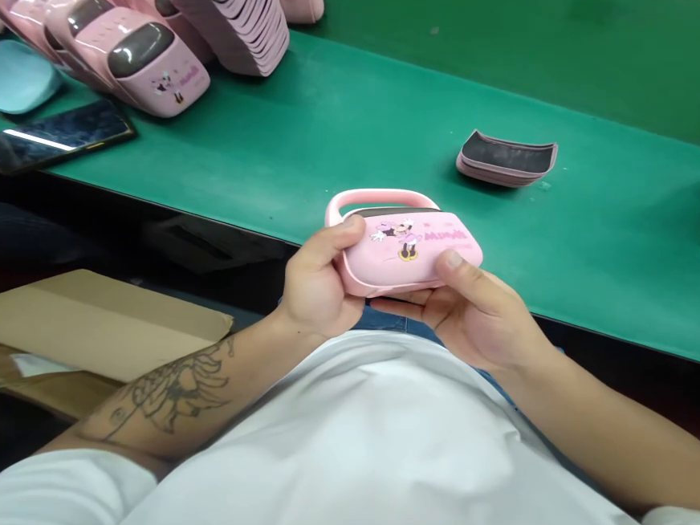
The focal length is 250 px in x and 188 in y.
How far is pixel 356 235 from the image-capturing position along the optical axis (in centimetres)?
16.5

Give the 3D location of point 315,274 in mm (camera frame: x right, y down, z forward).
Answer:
(-22, 11, 171)

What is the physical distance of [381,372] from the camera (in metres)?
0.235

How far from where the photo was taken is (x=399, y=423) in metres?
0.183

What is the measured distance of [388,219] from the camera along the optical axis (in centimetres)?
17.7

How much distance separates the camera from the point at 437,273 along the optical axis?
0.160m

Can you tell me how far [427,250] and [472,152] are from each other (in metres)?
0.233

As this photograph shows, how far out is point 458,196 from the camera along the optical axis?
32.9 centimetres

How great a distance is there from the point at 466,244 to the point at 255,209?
264 millimetres

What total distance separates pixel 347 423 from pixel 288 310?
11.1 cm

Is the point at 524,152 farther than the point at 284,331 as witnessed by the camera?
Yes

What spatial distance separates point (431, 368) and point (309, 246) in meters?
0.213

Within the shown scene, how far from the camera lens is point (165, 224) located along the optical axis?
0.737 metres

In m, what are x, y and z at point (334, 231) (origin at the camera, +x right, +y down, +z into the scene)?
(-0.009, -0.026, 0.164)

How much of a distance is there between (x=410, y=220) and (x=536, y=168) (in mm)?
243

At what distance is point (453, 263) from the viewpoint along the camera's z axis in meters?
0.154

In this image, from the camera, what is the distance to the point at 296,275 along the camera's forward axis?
17.2cm

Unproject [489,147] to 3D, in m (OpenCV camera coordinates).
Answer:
(0.175, -0.191, 0.310)

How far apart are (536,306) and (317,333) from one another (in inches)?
11.48
